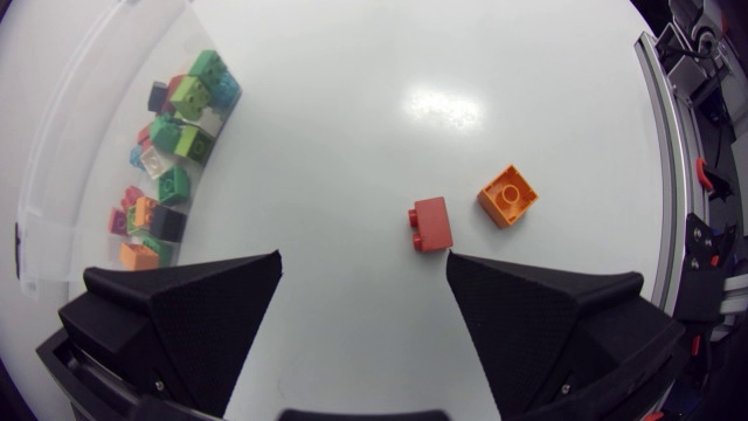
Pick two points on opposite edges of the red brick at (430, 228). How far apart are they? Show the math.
Actual span ≈ 3.2 cm
Opposite edges: (425, 199), (434, 250)
Span in the image = √((434 - 425)² + (250 - 199)²) = 52 px
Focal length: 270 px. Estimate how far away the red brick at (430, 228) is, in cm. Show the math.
Depth = focal length · actual span / span in the image = 270 · 3.2 / 52 = 16.6 cm
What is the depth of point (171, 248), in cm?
21.1
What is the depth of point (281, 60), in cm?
26.4
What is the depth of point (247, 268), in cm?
8.1
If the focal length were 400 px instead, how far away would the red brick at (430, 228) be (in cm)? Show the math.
Depth = focal length · actual span / span in the image = 400 · 3.2 / 52 = 24.6 cm
